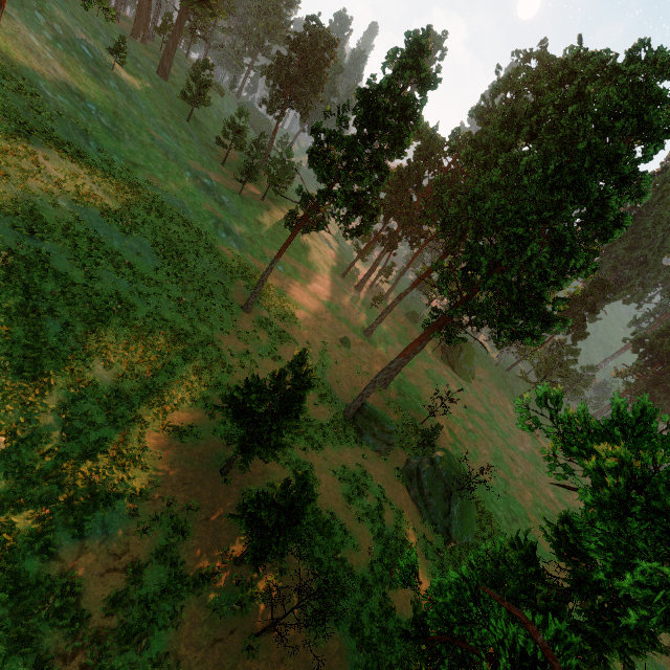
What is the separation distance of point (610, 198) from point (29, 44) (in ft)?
147

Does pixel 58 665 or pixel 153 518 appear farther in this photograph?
pixel 153 518

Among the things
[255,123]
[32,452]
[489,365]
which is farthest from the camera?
[255,123]

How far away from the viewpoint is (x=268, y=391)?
1595 centimetres

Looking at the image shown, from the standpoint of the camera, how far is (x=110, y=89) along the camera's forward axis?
3609 centimetres

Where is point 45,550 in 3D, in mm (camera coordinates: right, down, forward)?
(-10065, 7480, 11648)

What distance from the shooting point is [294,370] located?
50.3ft

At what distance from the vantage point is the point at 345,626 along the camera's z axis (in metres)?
16.2

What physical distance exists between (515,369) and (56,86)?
3378 inches

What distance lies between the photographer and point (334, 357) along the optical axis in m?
37.6

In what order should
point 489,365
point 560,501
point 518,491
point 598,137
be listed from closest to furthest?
1. point 598,137
2. point 518,491
3. point 560,501
4. point 489,365

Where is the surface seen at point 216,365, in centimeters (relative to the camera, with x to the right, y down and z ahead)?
(-878, 228, 2475)

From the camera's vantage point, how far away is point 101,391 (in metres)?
17.2

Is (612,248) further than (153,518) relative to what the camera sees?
Yes

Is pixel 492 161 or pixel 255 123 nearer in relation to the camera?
pixel 492 161

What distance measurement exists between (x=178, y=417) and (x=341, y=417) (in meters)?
14.7

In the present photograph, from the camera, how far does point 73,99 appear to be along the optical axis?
30047mm

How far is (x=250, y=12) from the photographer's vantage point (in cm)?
7144

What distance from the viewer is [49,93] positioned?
2712 cm

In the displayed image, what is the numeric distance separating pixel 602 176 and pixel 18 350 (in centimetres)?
3197

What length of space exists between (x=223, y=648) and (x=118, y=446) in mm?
9802

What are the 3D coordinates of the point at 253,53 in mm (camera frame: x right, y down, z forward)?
(-19027, -65919, 78562)

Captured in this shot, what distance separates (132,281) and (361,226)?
17288mm
